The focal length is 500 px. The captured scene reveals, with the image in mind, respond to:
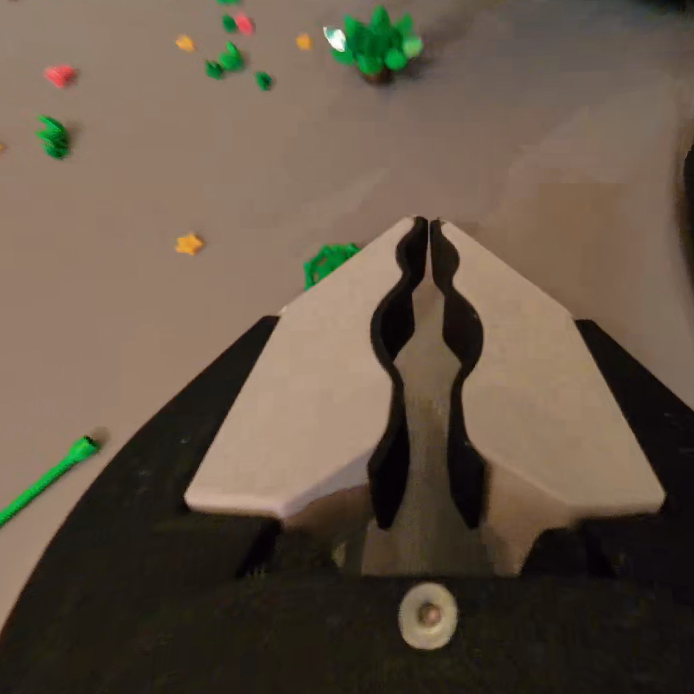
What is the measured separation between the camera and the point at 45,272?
0.225 m

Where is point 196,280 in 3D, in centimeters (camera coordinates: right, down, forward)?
(-5.8, -2.9, 21.6)

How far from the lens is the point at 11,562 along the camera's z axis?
0.592ft

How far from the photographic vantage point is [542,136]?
0.231 m

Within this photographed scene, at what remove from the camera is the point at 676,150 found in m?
0.219

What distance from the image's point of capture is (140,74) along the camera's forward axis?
274 mm

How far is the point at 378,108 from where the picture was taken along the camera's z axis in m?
0.249

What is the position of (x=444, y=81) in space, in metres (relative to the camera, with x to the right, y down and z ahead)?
(0.054, -0.147, 0.253)

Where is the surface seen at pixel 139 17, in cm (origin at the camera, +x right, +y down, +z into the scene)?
(-11.9, -19.6, 29.7)

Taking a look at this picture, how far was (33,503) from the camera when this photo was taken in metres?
0.187

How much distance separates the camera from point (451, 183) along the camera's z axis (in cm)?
22.4

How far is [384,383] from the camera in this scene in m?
0.083

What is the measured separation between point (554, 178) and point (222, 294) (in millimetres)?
159

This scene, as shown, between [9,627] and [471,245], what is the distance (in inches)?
3.76
